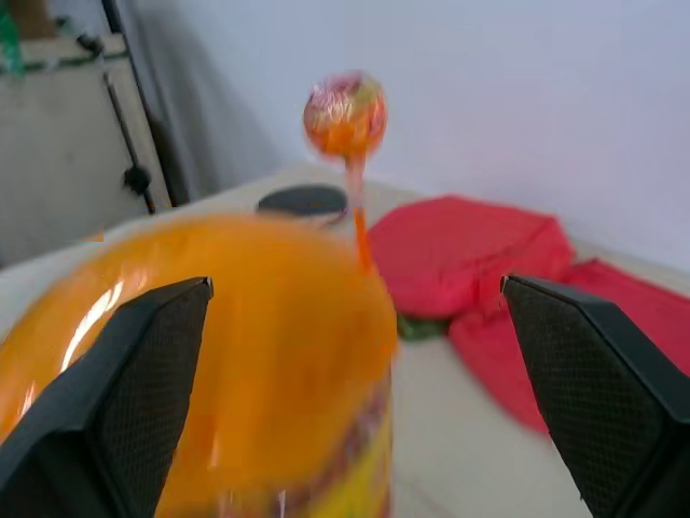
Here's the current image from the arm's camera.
* **distance from camera to the orange lollipop seen at (343,114):** 14.4 cm
* **straight-line distance the orange lollipop seen at (343,114) to the surface at (483,385):** 29.4 cm
* **the surface at (92,373) distance from lens:** 6.1 cm
* **3D distance between the surface at (491,304) and the surface at (632,433):** 39.3 cm
* **farther one between the surface at (564,435) and the surface at (491,304):** The surface at (491,304)
* **camera-to-surface at (483,385) distance:** 36.0 cm
* **the surface at (632,433) distance to camera:** 6.2 cm
* **the surface at (167,360) z distance from camera:** 7.7 cm
